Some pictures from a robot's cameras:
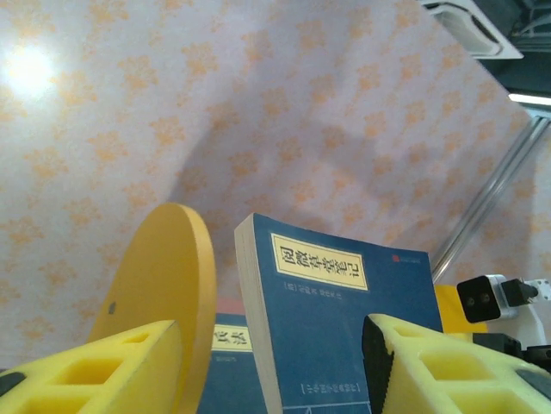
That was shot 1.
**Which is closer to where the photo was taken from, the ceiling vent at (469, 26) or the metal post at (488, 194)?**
the metal post

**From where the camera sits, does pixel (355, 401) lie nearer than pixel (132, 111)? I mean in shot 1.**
yes

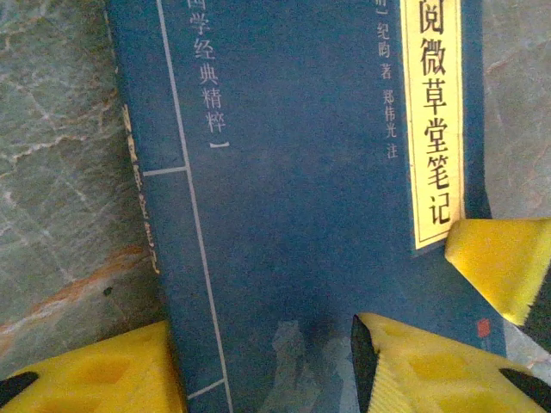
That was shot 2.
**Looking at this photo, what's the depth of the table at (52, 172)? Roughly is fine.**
approx. 8cm

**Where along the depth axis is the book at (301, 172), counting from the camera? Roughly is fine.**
approx. 9cm

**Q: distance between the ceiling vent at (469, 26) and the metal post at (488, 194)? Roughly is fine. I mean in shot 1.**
approx. 263cm

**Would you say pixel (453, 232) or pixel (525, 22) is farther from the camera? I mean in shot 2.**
pixel (525, 22)

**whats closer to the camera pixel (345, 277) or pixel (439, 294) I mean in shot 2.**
pixel (345, 277)

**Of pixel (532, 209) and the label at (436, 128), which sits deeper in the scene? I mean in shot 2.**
pixel (532, 209)

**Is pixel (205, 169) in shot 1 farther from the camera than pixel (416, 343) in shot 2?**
yes

